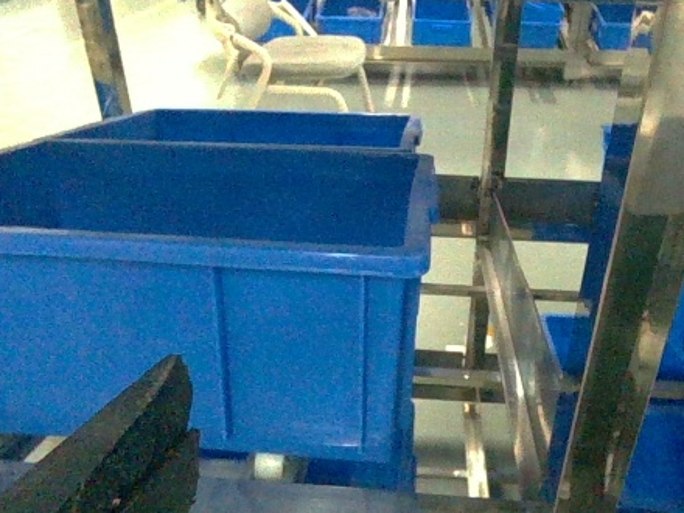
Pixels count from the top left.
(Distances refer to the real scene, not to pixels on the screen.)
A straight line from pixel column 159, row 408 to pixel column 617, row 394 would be 300 millimeters long.
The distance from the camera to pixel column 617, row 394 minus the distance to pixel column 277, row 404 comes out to -132 millimeters.
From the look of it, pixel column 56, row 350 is 475 millimeters from the camera.
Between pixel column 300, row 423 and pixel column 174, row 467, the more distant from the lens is pixel column 300, row 423.
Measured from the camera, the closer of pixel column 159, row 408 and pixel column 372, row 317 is pixel column 159, row 408.
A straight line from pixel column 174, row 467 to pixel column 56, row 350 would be 421 millimeters long.
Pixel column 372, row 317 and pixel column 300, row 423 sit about 105 millimeters from each other.
